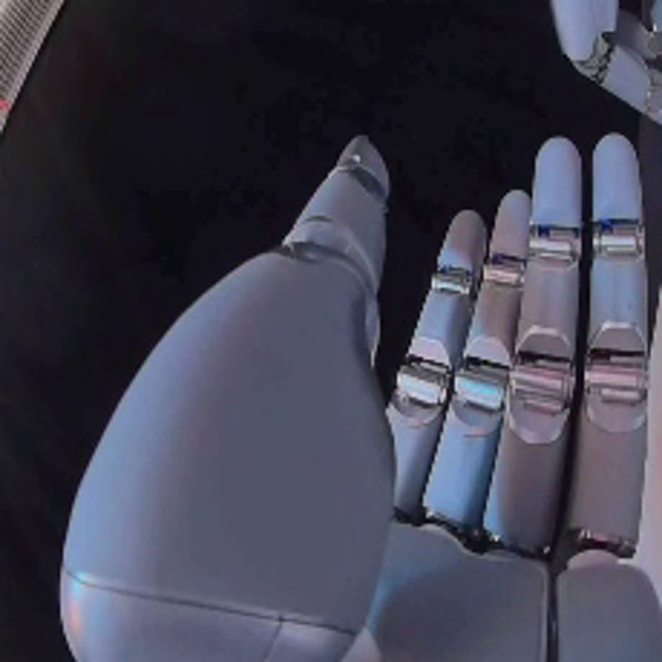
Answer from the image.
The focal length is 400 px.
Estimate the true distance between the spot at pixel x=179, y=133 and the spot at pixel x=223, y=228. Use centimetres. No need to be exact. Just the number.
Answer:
23
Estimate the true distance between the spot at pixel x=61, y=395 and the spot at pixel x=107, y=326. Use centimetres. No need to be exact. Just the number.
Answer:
19
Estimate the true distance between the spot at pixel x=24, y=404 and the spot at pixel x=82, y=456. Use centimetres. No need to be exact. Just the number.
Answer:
26
